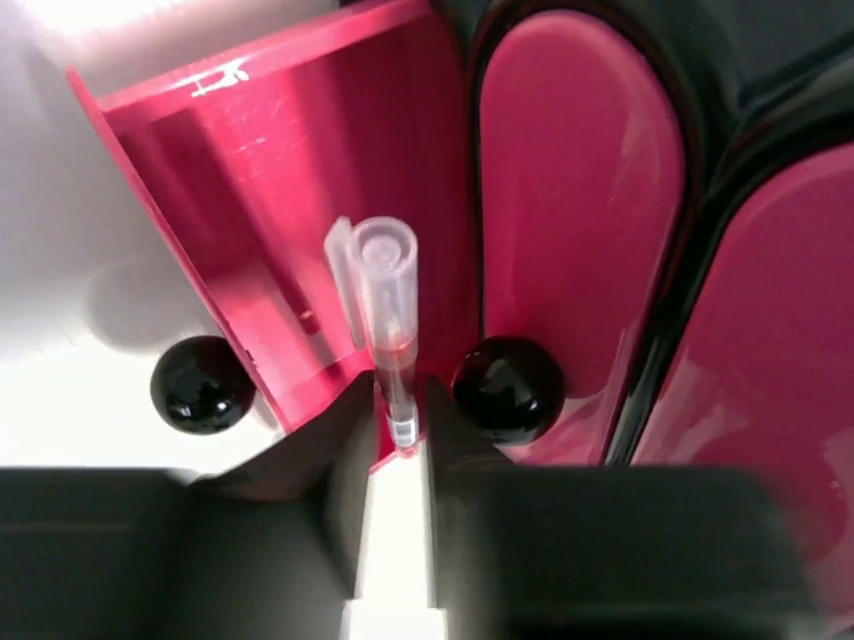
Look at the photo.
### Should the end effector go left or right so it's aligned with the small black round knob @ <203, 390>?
Left

